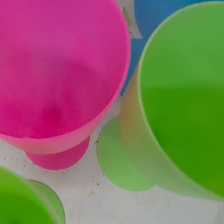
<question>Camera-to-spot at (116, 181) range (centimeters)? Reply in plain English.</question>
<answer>Approximately 26.0 cm.</answer>
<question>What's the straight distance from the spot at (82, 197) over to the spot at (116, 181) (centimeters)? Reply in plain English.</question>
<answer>Around 3.8 cm.</answer>
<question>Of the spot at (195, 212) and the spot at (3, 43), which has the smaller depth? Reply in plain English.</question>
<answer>The closer one is the spot at (3, 43).</answer>
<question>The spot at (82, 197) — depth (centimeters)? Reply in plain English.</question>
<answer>Depth: 25.0 cm.</answer>
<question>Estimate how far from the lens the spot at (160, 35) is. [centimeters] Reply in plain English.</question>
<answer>The depth is 12.5 cm.</answer>
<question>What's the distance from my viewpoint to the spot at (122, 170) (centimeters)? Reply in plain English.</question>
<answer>That's 26.3 cm.</answer>
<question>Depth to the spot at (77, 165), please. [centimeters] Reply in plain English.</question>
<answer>25.7 cm or so.</answer>
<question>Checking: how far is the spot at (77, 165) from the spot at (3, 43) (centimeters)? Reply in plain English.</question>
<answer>About 15.2 cm apart.</answer>
